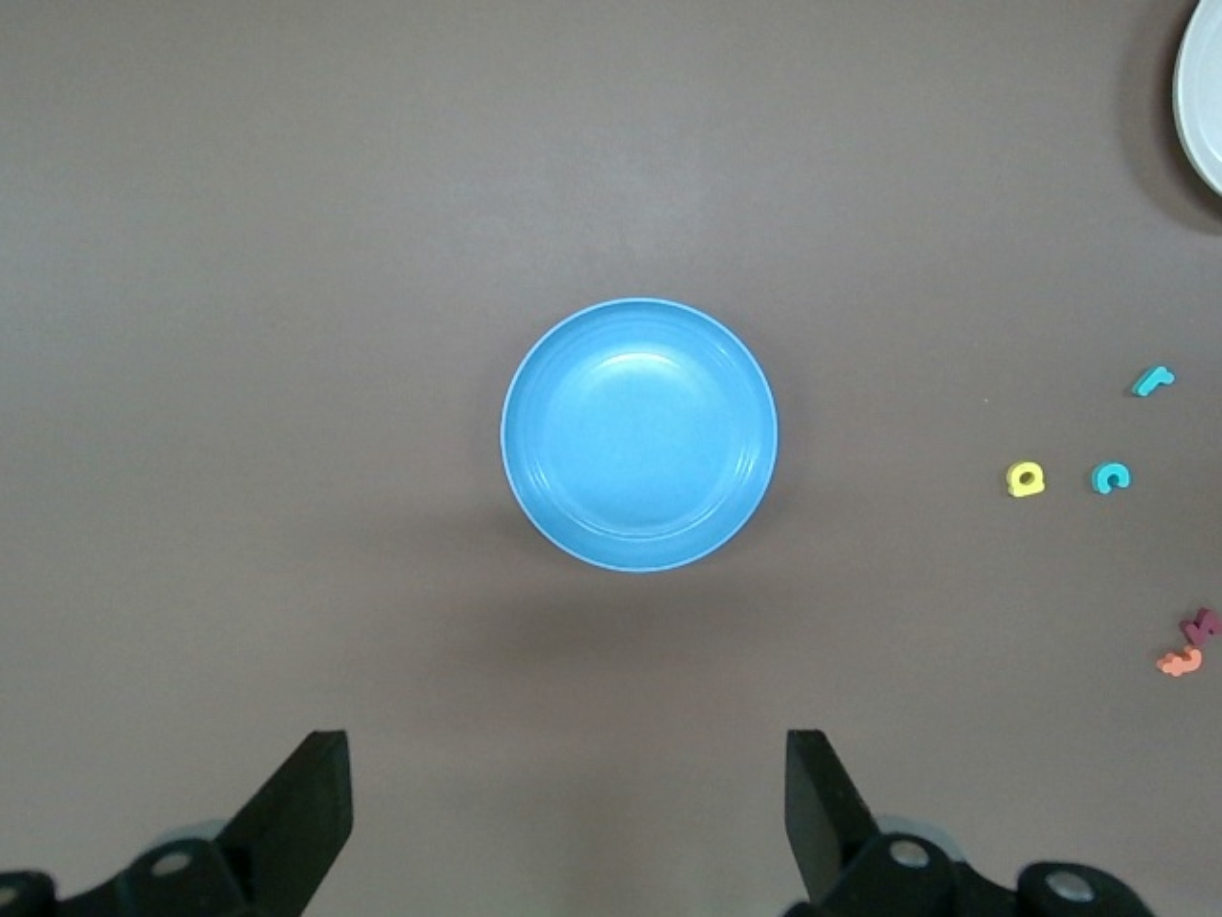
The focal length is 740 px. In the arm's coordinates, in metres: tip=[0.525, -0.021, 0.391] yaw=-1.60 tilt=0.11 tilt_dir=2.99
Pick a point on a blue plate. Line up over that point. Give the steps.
Blue plate: at (640, 434)
Spot straight below the gripper: (609, 446)
Offset right in the picture: about 0.023 m
Offset up in the picture: about 0.009 m
Picture right, in the arm's axes = (cos(yaw), sin(yaw)) = (cos(-1.60), sin(-1.60)) = (-0.029, -1.000)
Picture up, in the arm's axes = (-sin(yaw), cos(yaw)) = (1.000, -0.029)
Move = offset right * picture right + offset up * picture up = 0.023 * (-0.029, -1.000) + 0.009 * (1.000, -0.029) = (0.008, -0.023) m
Goal = tip + move = (0.525, -0.021) + (0.008, -0.023) = (0.533, -0.044) m
Length of the move = sqrt(0.008^2 + (-0.023)^2) = 0.024 m
Lined up to begin with (within 0.02 m)? 0.024 >= 0.02, so no
